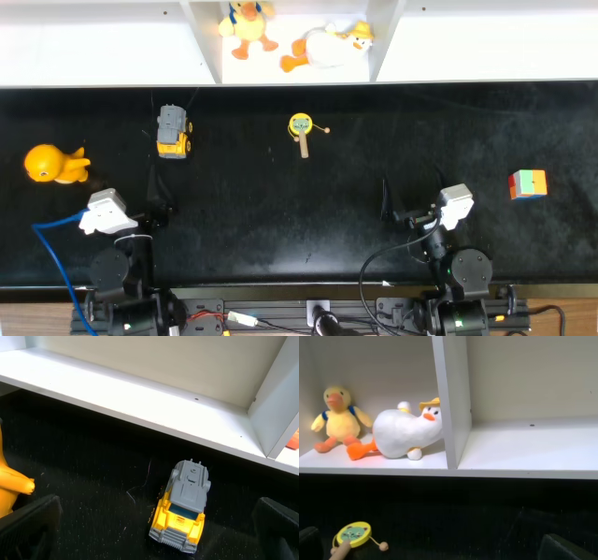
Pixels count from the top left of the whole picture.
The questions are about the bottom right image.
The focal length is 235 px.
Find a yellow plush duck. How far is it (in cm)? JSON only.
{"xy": [337, 418], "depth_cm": 45.6}
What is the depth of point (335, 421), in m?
0.455
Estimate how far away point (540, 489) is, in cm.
39.8
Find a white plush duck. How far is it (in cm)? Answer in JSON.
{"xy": [405, 433], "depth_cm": 34.8}
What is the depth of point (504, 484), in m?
0.424
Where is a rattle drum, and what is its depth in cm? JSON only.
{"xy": [351, 538], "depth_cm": 33.8}
